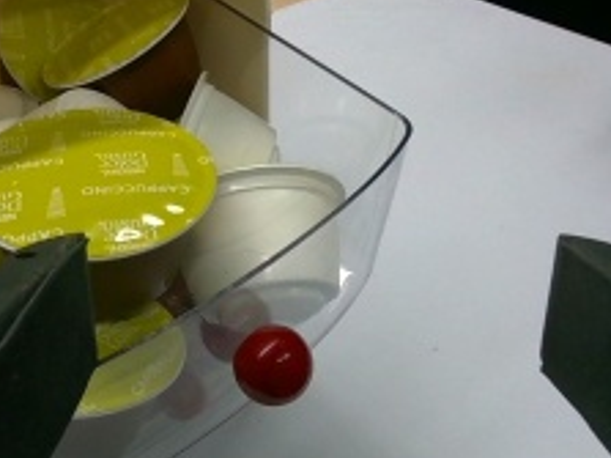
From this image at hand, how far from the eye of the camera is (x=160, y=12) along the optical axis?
0.185m

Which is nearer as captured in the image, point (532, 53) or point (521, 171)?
point (521, 171)

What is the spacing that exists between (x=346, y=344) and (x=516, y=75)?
1.002 feet

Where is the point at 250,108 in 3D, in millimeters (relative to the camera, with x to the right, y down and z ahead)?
(-18, -38, 189)

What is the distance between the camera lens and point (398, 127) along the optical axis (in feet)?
0.487

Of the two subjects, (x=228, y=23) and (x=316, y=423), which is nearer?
(x=228, y=23)

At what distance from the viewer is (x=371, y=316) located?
30.3cm

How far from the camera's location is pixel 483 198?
37.1 cm

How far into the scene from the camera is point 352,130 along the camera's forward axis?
0.552ft

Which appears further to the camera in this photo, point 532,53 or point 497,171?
point 532,53

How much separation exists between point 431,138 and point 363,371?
0.201m

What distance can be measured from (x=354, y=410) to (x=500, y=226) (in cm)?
15.1

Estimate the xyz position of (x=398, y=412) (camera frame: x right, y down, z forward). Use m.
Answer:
(0.040, 0.080, 0.264)

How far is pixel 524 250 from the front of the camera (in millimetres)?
337

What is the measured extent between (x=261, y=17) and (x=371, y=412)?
0.173m

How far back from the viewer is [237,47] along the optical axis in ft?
0.594

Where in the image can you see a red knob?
(269, 363)

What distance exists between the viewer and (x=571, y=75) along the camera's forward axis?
0.486 m
